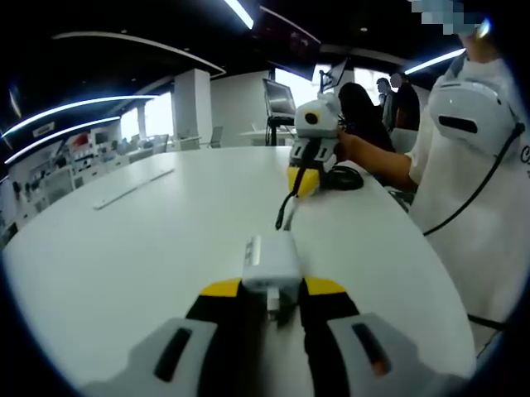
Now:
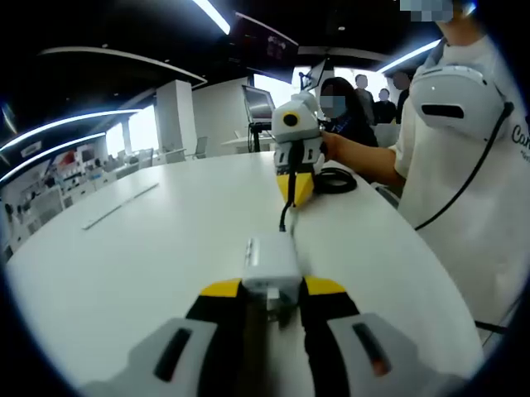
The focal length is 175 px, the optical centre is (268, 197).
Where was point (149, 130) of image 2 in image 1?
[165, 116]
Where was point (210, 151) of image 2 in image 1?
[225, 141]
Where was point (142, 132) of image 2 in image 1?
[158, 118]
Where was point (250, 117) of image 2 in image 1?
[269, 111]
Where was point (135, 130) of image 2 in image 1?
[150, 115]
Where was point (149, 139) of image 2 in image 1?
[164, 125]
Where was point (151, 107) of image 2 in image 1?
[168, 94]
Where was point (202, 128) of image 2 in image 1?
[219, 118]
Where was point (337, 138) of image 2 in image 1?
[355, 140]
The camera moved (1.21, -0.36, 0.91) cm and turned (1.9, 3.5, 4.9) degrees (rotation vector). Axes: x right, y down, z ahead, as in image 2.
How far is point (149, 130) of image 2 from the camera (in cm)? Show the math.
Same point in image 1: (165, 116)
Lens distortion: too large to triangulate
Depth by eye ≈ 434.4 cm
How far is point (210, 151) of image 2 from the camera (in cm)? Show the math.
Same point in image 1: (225, 141)
Lens distortion: small
Corrected for the turn = (225, 141) rotated by (-1.9, -3.5, -4.9) degrees = (210, 151)
Shift in x = 210 − 210 = 0 px, too small to triangulate
Depth by eye ≈ 481.1 cm
